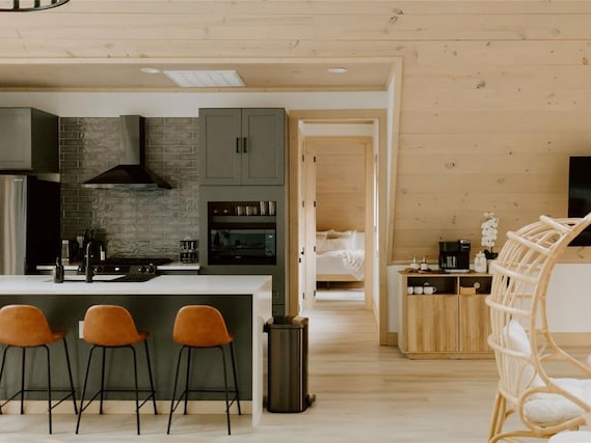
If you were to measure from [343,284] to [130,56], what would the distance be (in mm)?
6461

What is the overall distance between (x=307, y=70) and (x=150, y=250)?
257cm

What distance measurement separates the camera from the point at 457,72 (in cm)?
499

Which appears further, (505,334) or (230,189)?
(230,189)

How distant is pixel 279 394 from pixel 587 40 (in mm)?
3495

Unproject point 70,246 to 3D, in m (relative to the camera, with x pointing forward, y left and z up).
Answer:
(6.48, 2.32, -0.26)

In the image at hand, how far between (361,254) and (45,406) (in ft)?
21.1

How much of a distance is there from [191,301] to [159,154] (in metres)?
2.69

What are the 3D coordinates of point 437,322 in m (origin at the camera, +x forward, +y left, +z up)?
(5.87, -1.33, -0.94)

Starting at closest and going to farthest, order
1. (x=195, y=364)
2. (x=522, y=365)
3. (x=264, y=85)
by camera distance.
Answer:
(x=522, y=365) → (x=195, y=364) → (x=264, y=85)

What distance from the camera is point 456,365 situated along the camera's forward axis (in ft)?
18.5

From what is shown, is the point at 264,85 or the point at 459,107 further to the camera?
the point at 264,85

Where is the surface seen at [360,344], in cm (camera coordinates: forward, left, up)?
(649, -67, -127)

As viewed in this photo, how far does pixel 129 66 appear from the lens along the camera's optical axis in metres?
5.37

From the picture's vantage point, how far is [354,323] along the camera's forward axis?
7592 millimetres

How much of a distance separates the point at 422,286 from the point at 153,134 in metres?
3.16

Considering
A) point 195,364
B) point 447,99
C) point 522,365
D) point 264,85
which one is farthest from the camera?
point 264,85

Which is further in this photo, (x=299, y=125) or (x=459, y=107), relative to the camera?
(x=299, y=125)

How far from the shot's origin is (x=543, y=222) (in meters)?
2.43

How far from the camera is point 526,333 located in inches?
115

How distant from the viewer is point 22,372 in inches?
166

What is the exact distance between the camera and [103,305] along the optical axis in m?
4.05

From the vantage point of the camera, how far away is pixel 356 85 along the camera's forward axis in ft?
20.5
